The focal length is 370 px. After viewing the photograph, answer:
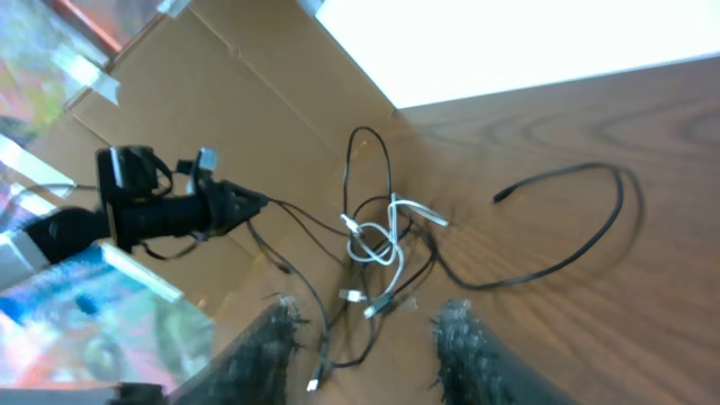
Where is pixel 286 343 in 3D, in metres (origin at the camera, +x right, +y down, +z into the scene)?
(-0.016, 0.033, 0.085)

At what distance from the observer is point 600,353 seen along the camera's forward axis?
0.265 m

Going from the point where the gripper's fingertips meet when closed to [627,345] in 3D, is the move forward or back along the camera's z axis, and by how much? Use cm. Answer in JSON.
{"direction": "forward", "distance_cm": 16.1}

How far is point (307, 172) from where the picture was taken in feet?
3.431

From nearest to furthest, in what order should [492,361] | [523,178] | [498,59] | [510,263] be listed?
1. [492,361]
2. [510,263]
3. [523,178]
4. [498,59]

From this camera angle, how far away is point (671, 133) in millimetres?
347

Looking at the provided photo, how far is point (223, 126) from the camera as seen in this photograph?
37.65 inches

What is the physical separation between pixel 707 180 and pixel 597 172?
9.2 cm

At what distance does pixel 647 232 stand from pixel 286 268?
69.2 cm

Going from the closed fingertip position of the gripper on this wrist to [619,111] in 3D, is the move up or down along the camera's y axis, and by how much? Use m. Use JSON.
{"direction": "up", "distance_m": 0.137}

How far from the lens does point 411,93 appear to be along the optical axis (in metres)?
0.952

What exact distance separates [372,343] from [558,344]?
22.5 centimetres

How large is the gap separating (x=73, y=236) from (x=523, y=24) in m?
0.644

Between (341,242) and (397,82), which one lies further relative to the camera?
(397,82)

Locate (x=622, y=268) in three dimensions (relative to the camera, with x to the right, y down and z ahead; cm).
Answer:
(21.7, 5.6, 29.5)

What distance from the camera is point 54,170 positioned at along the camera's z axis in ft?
2.824

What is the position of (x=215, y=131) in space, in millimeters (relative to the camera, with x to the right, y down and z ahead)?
(-369, -181, 952)

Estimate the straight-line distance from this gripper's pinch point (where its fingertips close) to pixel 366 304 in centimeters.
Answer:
44.2

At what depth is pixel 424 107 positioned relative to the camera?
0.919 m

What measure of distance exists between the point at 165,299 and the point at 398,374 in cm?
83.2

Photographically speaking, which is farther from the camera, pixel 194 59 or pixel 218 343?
pixel 194 59

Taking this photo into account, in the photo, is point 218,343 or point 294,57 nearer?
point 218,343

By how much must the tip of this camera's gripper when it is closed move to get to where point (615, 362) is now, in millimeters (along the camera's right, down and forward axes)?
(182, 79, 159)

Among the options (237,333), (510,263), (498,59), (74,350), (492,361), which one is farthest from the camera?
(74,350)

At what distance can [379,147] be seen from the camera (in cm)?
96.0

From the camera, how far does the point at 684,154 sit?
32.3cm

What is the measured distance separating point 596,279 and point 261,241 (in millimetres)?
874
